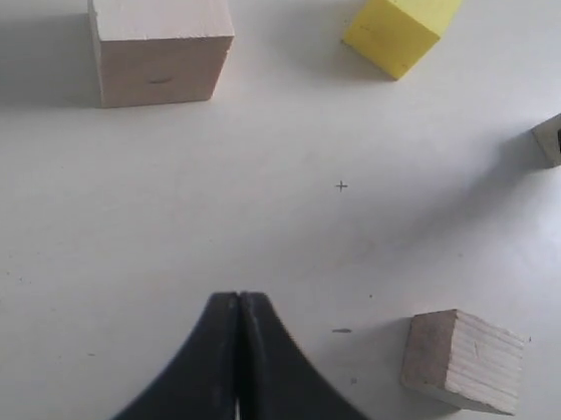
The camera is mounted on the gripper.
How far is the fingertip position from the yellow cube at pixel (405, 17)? 319 millimetres
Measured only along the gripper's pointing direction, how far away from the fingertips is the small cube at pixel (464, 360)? 145 millimetres
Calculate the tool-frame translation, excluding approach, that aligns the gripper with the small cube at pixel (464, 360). right: 134 millimetres; down: 124 millimetres
